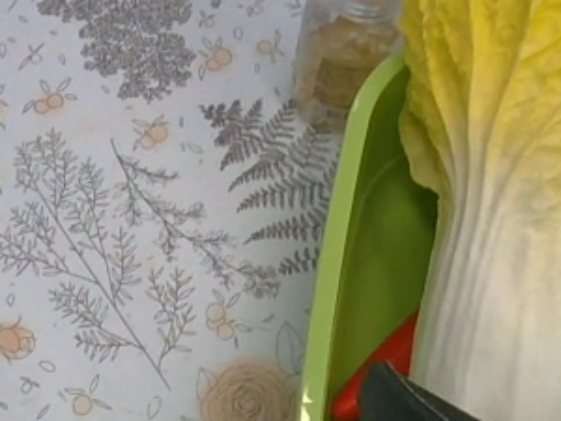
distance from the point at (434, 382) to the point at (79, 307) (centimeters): 17.3
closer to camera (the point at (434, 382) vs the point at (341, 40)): point at (434, 382)
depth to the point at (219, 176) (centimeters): 38.5
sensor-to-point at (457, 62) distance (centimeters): 28.0
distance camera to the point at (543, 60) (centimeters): 26.4
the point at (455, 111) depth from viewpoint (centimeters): 28.4
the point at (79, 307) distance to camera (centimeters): 34.6
